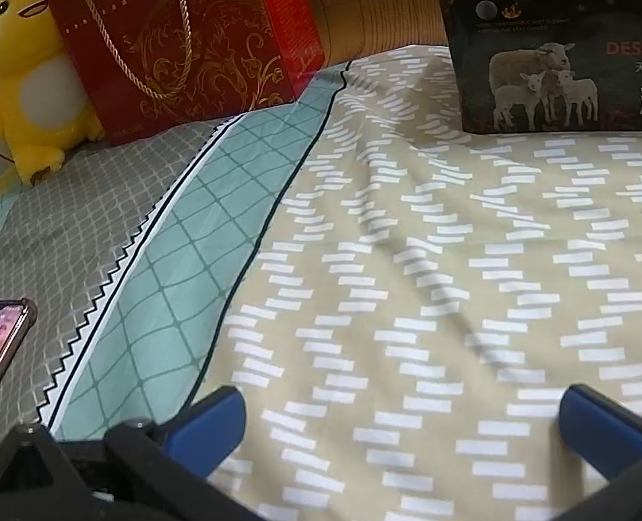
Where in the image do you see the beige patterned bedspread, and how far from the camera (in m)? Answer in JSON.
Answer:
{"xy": [465, 283], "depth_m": 0.180}

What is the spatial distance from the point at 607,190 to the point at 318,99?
0.226 m

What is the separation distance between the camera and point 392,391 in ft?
0.514

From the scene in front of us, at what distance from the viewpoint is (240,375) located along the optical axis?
17.9cm

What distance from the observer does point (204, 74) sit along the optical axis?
1.250 feet

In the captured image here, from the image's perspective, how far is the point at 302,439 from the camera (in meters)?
0.154

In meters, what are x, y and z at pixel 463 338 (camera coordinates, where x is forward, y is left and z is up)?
(0.162, -0.047, -0.026)

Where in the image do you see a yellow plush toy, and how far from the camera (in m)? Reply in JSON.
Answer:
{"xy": [27, 67], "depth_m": 0.388}

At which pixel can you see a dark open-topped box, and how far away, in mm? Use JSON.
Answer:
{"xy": [620, 67], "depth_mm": 201}

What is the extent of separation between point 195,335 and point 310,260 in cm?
5.9

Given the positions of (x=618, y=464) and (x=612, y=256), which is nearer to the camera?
(x=618, y=464)

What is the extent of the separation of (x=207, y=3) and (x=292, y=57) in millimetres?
83

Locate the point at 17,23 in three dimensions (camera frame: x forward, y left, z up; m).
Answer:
(0.357, 0.285, 0.210)

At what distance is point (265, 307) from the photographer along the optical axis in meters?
0.203

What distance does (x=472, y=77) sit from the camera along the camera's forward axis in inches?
9.35

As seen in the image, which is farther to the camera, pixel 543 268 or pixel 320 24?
pixel 320 24

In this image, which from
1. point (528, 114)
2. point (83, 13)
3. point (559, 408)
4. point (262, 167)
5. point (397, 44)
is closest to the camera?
point (559, 408)

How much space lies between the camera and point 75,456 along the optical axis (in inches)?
3.39

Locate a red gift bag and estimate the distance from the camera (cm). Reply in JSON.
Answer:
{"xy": [182, 13], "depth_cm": 33.3}

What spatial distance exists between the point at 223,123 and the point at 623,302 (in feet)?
1.002

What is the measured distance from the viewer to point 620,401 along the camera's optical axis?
125 millimetres
